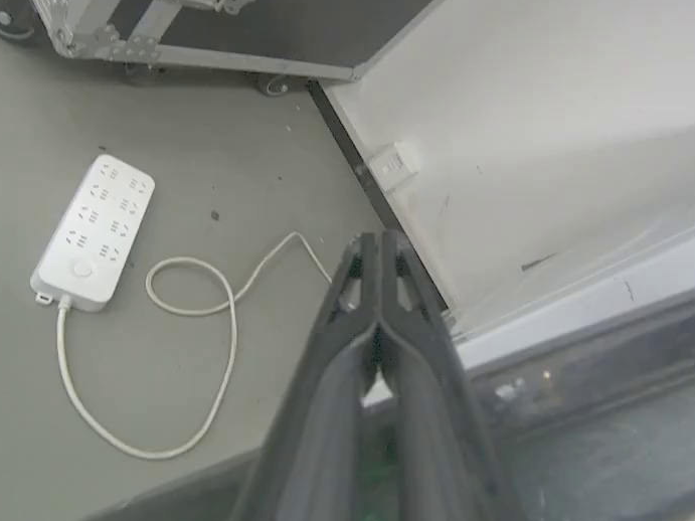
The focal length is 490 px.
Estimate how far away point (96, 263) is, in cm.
66.3
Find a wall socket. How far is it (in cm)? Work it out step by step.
Location: (87, 254)
Opposite edges: (61, 221), (128, 256)
Apparent size = sqrt((128 - 61)^2 + (256 - 221)^2) = 76 px
True size ≈ 9.9 cm
Depth = focal length * true size / apparent size = 490 * 9.9 / 76 = 63.8 cm
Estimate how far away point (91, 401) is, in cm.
59.4
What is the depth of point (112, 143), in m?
0.82
